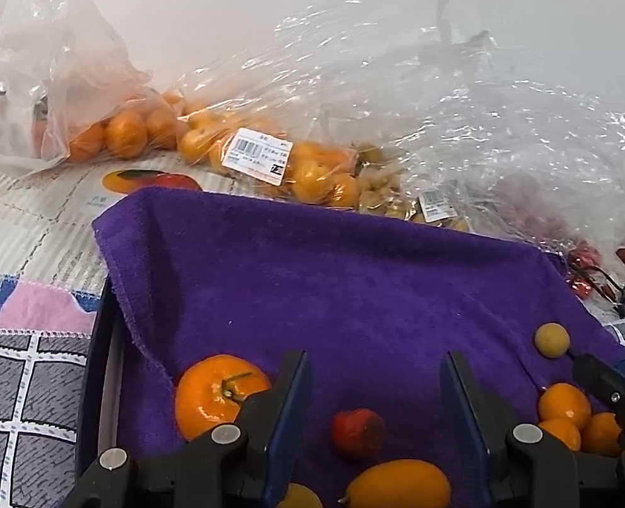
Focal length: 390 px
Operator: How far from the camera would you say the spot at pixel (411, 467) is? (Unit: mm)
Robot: That's 134 millimeters.
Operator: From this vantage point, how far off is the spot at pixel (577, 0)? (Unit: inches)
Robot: The camera is 12.0 inches from the spot at pixel (577, 0).
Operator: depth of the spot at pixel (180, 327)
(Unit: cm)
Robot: Maybe 19.2 centimeters.
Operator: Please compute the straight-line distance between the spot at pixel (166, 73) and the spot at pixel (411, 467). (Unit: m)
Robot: Around 0.393 meters, point to point.
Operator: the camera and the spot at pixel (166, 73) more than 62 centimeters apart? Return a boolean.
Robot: false
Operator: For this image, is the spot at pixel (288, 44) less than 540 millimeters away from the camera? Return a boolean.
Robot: true
